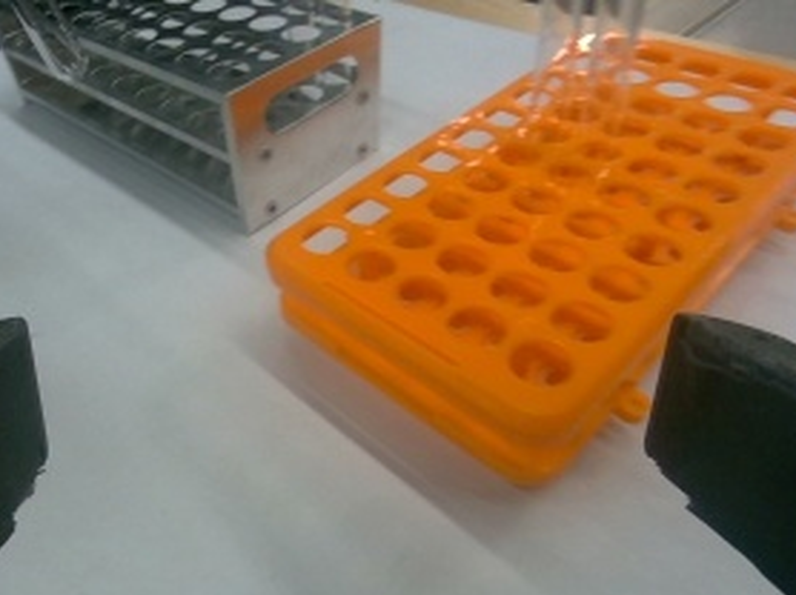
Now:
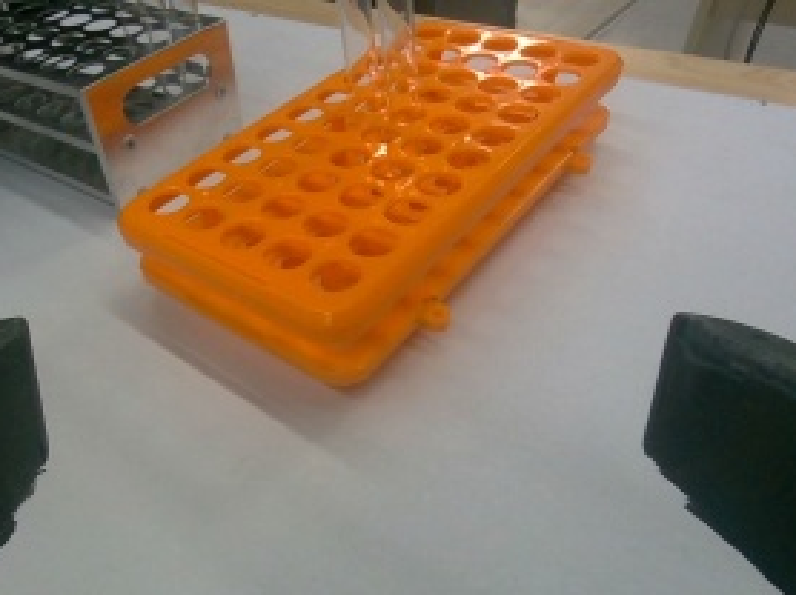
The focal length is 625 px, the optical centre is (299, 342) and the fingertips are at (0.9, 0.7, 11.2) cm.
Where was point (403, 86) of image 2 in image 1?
[585, 112]
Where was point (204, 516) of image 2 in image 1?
out of view
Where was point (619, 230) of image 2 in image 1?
out of view
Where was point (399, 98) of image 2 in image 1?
[583, 127]
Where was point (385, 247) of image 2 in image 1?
[598, 330]
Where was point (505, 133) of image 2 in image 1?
[726, 186]
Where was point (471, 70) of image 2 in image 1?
[666, 97]
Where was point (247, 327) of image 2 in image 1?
[413, 399]
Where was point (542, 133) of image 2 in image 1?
[775, 190]
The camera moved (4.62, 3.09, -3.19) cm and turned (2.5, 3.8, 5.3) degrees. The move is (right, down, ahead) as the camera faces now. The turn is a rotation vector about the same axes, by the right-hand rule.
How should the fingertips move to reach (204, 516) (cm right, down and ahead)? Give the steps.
Same point in image 1: out of view, so can't triangulate
Depth ≈ 21.1 cm
Right of the camera = (x − centre x) × depth / focal length = (204 − 299) × 21.1 / 625 = -3.2 cm
Down from the camera = (y − centre y) × depth / focal length = (516 − 342) × 21.1 / 625 = 5.9 cm
Offset = (right, down, depth) − fingertips = (-3.2, 5.9, 21.1) − (0.9, 0.7, 11.2) = (-4.1, 5.2, 9.9) cm
Would closing now pinch that exact spot? no
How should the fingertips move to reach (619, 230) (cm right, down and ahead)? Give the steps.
Same point in image 1: out of view, so can't triangulate
Depth ≈ 29.4 cm
Right of the camera ≈ 15.2 cm
Down from the camera ≈ -5.3 cm
Offset = (right, down, depth) − fingertips = (15.2, -5.3, 29.4) − (0.9, 0.7, 11.2) = (14.3, -6.0, 18.2) cm
Would closing now pinch that exact spot? no
